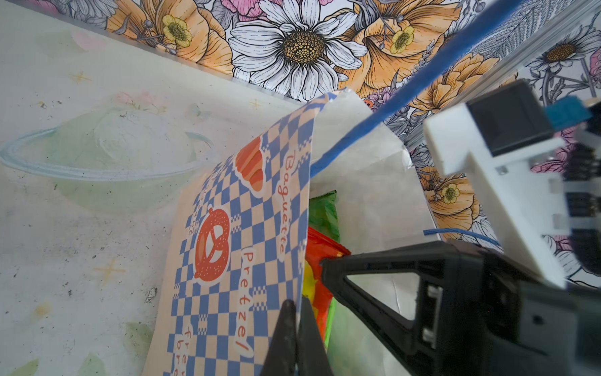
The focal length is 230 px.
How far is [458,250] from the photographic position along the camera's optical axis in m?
0.112

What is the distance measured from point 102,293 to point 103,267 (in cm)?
2.9

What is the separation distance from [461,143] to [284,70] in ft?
1.896

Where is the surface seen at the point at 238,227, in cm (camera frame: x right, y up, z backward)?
(-3.7, -2.1, -13.3)

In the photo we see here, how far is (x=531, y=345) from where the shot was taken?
81 millimetres

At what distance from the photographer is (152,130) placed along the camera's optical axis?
40.5 cm

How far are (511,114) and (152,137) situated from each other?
470 millimetres

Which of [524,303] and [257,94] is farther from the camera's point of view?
[257,94]

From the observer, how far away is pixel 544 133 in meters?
0.097

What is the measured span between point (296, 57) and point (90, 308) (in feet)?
1.956

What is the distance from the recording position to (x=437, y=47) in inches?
23.86

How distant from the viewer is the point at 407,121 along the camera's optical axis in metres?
0.836

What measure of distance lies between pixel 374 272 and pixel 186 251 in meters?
0.143

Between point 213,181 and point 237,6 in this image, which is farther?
point 237,6

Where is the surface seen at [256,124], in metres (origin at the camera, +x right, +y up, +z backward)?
(-0.105, 0.142, -0.538)

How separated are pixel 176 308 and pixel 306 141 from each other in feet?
0.510

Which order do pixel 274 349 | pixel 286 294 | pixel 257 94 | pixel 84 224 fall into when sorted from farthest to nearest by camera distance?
pixel 257 94, pixel 84 224, pixel 286 294, pixel 274 349

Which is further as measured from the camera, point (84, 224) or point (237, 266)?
point (84, 224)

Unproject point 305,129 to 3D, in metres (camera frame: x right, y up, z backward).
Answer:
(0.002, 0.027, -0.110)

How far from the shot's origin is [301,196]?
0.328 feet

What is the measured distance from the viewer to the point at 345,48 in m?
0.576

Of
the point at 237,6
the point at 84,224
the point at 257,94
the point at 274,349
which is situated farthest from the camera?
the point at 257,94

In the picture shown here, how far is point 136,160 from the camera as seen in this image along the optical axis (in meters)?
0.368
